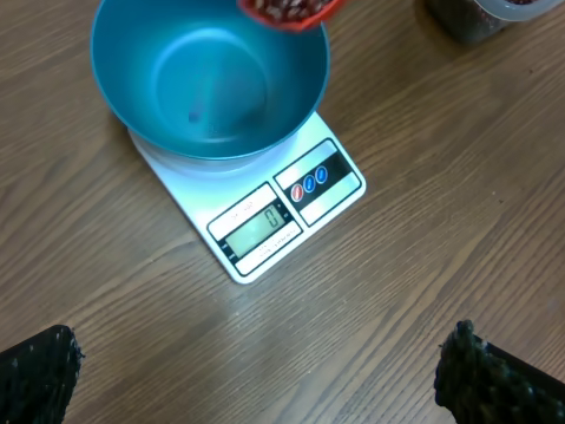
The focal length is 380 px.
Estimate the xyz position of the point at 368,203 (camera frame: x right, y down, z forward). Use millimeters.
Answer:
(82, -8, 372)

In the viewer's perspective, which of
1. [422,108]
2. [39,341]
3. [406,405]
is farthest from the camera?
[422,108]

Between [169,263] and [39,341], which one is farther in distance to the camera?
[169,263]

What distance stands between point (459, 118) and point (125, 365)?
15.69 inches

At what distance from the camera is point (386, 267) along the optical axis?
1.188 feet

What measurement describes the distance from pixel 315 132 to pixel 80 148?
0.693 feet

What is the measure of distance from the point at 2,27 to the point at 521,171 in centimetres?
53.2

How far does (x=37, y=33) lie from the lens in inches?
13.66

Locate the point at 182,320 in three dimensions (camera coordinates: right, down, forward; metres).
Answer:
(-0.085, 0.092, 0.320)

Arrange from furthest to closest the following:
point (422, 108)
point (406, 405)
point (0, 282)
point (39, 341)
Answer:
point (422, 108)
point (406, 405)
point (0, 282)
point (39, 341)

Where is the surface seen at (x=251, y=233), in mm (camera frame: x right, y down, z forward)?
(-26, 18, 327)

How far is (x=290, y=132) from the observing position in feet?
0.855

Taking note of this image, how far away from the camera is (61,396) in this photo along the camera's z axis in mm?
86

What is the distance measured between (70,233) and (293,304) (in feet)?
0.661

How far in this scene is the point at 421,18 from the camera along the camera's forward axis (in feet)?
1.403

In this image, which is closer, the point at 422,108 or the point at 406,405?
the point at 406,405

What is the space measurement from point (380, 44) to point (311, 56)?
152 mm

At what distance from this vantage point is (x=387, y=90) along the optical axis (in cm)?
40.1

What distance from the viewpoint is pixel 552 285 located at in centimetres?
38.9

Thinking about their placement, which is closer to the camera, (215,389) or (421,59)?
(215,389)

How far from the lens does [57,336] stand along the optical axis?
0.277 feet

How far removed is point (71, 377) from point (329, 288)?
0.904ft

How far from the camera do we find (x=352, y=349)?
0.341 meters
